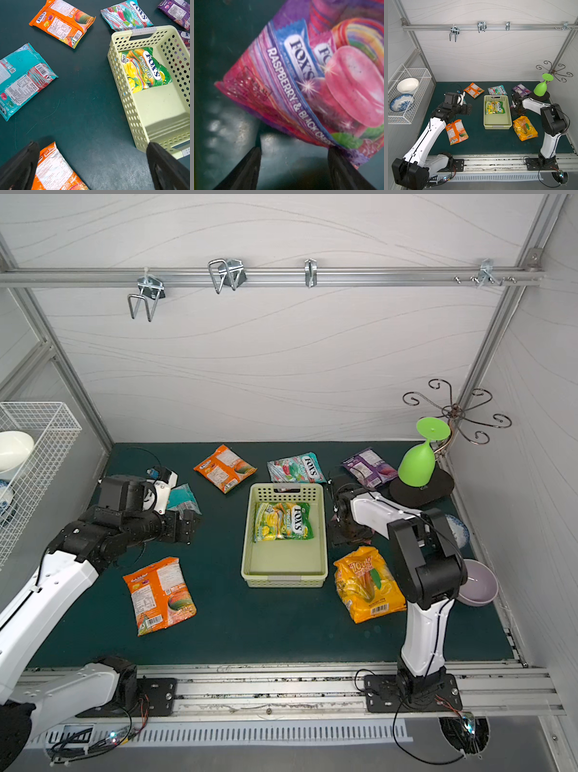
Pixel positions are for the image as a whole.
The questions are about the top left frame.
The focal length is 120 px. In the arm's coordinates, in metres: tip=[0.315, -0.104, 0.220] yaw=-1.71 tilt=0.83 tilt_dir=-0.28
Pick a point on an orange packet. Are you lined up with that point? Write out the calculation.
Orange packet: pixel (54, 168)
Going straight down, the gripper lands at: (80, 135)
Offset right in the image ≈ -0.051 m
Offset up in the image ≈ -0.058 m
Image right, in the arm's axes = (cos(yaw), sin(yaw)) = (cos(-1.71), sin(-1.71)) = (-0.139, -0.990)
Image up, in the arm's axes = (-sin(yaw), cos(yaw)) = (0.990, -0.139)
Move = offset right · image right + offset up · image up = -0.051 · (-0.139, -0.990) + (-0.058) · (0.990, -0.139) = (-0.050, 0.059) m
Target = tip + move = (0.315, -0.104) + (-0.050, 0.059) = (0.265, -0.045) m
Distance to move = √((-0.050)² + 0.059²) = 0.077 m
Lined up (within 0.02 m)? 0.077 ≥ 0.02, so no
